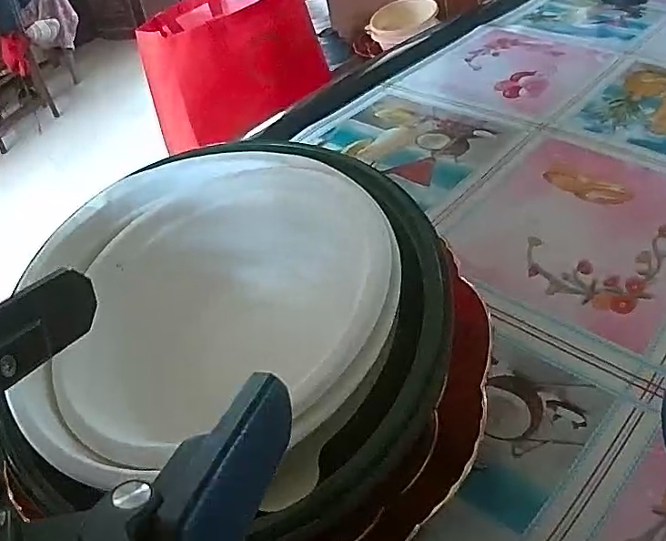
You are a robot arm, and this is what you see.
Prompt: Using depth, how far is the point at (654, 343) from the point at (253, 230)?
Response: approx. 175 mm

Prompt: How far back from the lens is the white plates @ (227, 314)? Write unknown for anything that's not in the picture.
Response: approx. 218 mm

